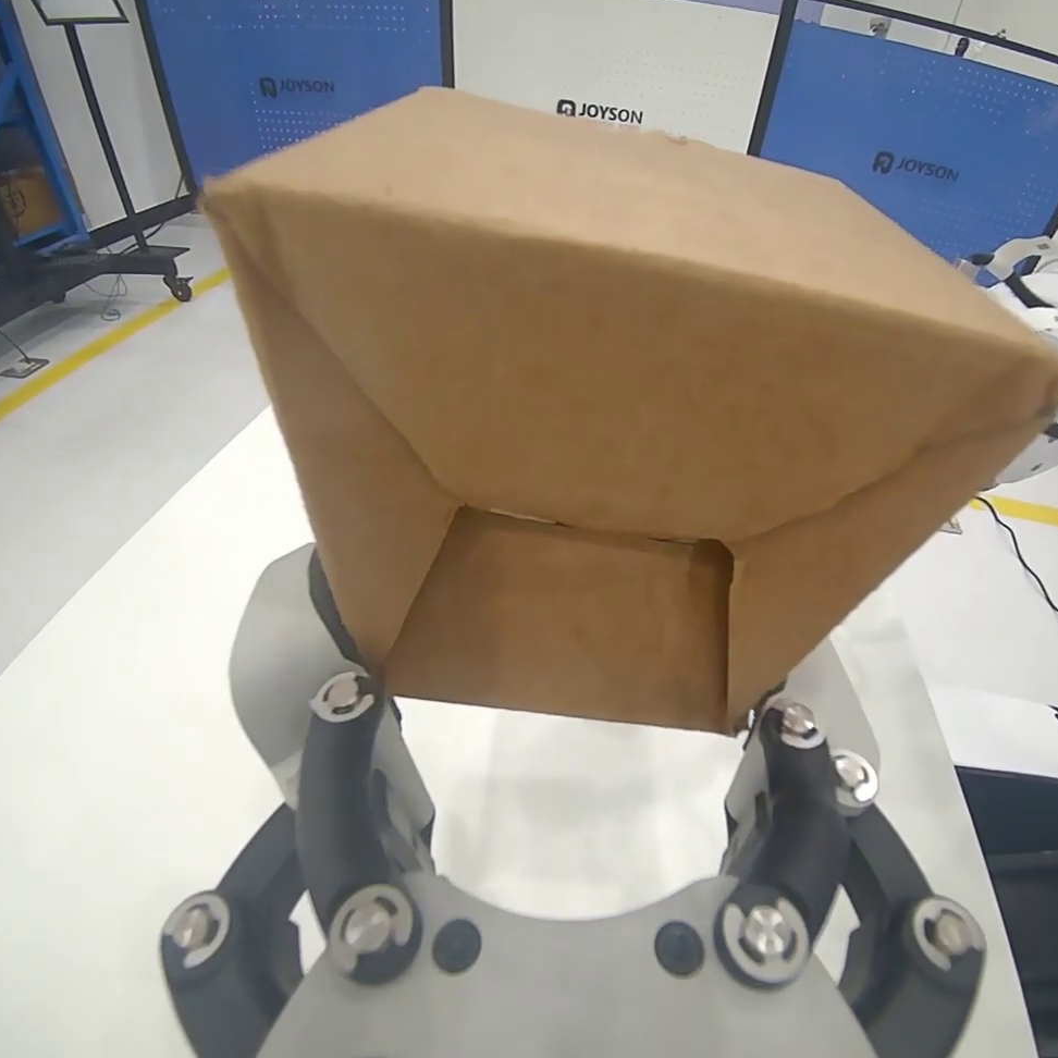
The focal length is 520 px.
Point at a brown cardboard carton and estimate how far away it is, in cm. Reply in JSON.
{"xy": [616, 413], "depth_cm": 5.7}
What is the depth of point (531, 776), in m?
0.296
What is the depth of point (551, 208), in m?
0.048
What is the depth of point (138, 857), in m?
0.239
